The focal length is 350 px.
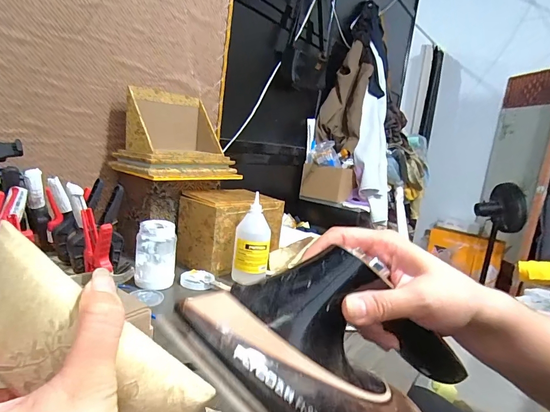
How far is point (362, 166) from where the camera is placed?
1.630 meters

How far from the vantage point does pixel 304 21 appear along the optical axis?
4.475 ft

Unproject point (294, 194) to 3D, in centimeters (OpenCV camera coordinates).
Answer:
(8.7, -5.5, 161.9)

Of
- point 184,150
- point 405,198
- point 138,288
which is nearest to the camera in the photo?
point 138,288

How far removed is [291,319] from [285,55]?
48.79 inches

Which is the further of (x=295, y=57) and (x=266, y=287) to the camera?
(x=295, y=57)

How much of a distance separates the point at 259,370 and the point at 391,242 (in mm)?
139

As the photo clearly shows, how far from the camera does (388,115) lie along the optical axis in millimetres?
1681

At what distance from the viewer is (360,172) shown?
1630 mm

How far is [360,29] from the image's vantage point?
170.0cm

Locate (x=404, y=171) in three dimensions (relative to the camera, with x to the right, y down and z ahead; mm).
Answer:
(637, -173, 1777)

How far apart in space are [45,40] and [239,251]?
58.1cm

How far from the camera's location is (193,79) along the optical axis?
960mm

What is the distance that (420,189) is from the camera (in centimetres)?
183.6

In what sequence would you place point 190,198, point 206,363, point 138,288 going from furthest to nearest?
point 190,198 → point 138,288 → point 206,363

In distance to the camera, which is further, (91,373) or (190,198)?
(190,198)

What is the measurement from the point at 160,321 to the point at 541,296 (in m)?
2.522

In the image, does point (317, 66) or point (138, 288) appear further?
point (317, 66)

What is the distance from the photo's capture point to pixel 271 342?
0.683 feet

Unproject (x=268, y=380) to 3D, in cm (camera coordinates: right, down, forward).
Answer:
(-0.4, 9.8, 19.6)

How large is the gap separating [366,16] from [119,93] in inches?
54.27

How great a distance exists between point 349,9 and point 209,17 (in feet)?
3.296

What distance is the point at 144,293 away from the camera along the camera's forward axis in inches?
25.37
